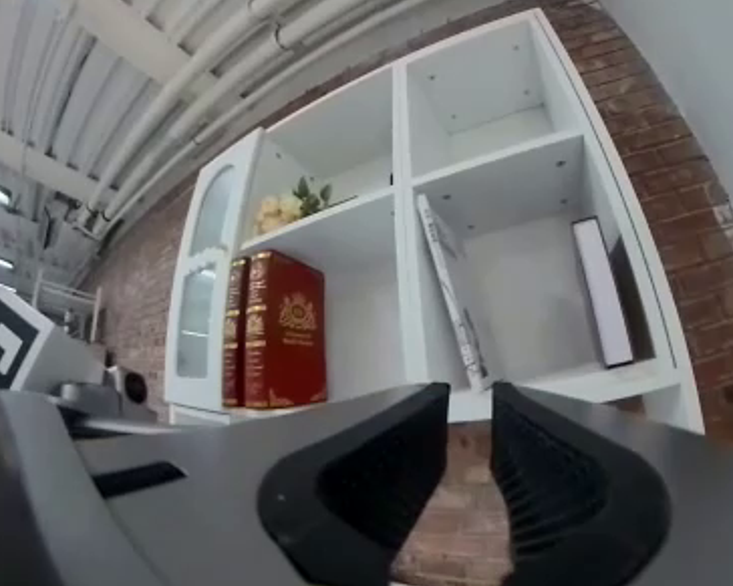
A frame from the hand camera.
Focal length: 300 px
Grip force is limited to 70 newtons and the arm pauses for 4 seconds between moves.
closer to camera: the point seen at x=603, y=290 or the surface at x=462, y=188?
The point seen at x=603, y=290.
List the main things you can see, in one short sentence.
I can see a gripper, a white shelving unit, books, flowers, a brick wall and ceiling pipes.
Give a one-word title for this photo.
Bookshelf
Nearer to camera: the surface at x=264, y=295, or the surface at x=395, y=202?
The surface at x=395, y=202.
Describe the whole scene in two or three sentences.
A gripper with two dark jaws points toward a white shelving unit that stands against a brick wall. The shelves hold a few books and some flowers, and there are glass-paned doors on the left side. White pipes run along the ceiling above.
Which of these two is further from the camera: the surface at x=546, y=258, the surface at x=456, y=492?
The surface at x=456, y=492.
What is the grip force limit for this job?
The grip force limit is 70 newtons.
